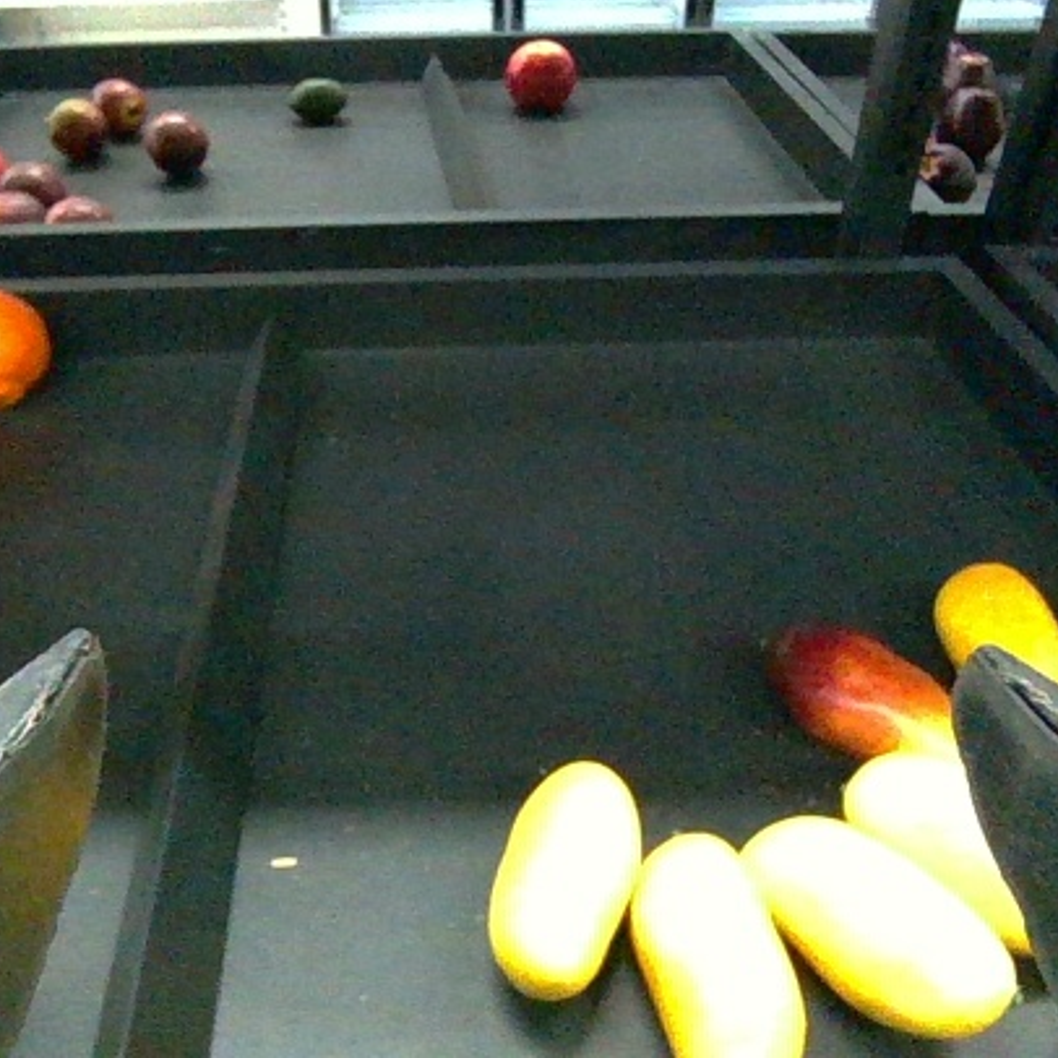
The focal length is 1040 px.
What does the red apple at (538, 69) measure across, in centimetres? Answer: Somewhere near 10.6 centimetres.
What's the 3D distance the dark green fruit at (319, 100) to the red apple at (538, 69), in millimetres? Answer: Approximately 318 millimetres.
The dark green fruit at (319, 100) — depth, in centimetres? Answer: Roughly 149.1 centimetres.
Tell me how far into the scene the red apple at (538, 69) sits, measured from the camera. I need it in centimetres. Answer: 149.1 centimetres.
